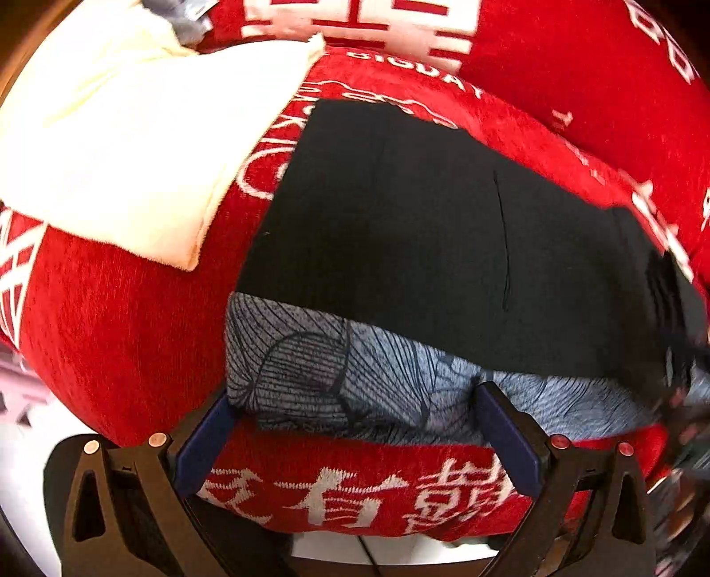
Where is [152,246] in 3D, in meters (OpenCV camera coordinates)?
(-0.102, -0.028, 0.107)

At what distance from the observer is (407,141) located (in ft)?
0.43

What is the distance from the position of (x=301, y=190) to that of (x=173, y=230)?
0.07 metres

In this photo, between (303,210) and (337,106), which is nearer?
(303,210)

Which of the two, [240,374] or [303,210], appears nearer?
[240,374]

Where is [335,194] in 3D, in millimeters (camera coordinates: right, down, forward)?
(-9, -47, 111)

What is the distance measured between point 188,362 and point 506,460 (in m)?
0.14

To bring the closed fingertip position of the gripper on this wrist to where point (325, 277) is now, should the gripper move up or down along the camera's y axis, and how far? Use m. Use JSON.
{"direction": "up", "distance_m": 0.044}

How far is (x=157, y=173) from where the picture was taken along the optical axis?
12.1 centimetres

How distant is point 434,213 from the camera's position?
0.12m

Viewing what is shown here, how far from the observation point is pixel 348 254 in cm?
10.4

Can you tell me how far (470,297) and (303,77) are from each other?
0.23 m

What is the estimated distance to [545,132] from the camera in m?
0.28

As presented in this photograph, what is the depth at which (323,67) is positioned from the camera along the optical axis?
0.21m

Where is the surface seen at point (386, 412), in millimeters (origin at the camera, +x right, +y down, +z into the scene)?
(11, 39, 93)

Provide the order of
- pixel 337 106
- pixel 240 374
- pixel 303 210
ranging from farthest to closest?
pixel 337 106, pixel 303 210, pixel 240 374

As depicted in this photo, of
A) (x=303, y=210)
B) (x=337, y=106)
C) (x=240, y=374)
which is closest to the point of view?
(x=240, y=374)

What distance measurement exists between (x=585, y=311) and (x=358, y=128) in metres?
0.17

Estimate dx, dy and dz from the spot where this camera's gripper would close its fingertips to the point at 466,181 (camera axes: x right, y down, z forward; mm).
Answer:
(60, -102, 3)

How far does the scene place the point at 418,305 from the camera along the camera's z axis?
105 millimetres

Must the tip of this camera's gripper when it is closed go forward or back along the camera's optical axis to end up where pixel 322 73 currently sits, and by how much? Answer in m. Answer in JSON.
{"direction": "forward", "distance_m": 0.072}

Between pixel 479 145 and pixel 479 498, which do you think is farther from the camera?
pixel 479 145

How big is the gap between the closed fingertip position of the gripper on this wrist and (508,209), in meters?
0.12

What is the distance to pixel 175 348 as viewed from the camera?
105 mm

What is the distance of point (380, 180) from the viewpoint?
118mm

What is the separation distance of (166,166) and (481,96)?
39.0 cm
